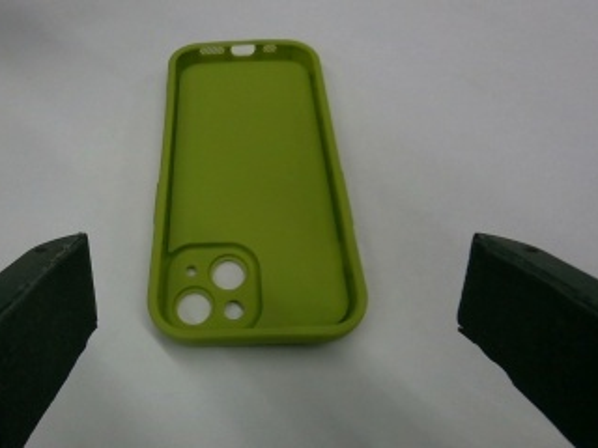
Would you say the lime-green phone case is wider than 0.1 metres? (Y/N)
N.
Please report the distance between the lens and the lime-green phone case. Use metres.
0.173 metres.
